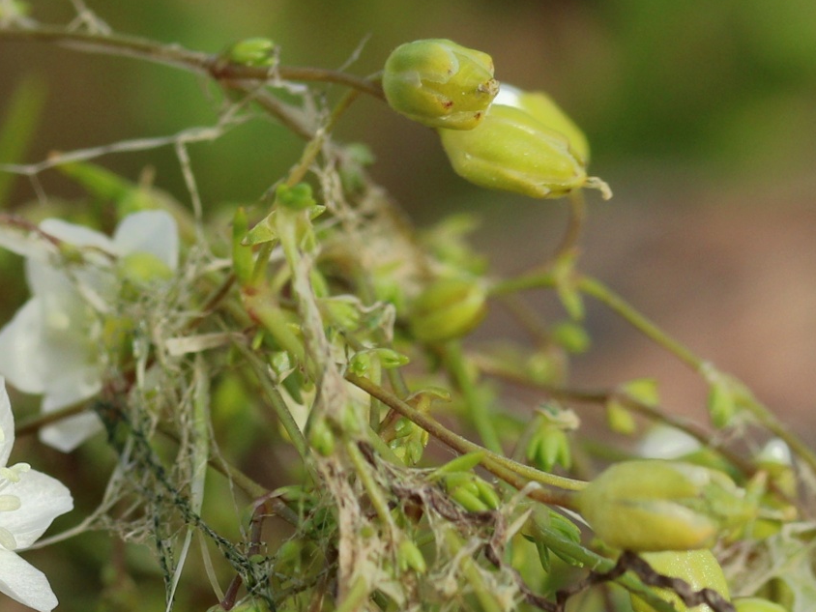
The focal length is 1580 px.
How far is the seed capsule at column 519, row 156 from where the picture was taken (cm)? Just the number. 6
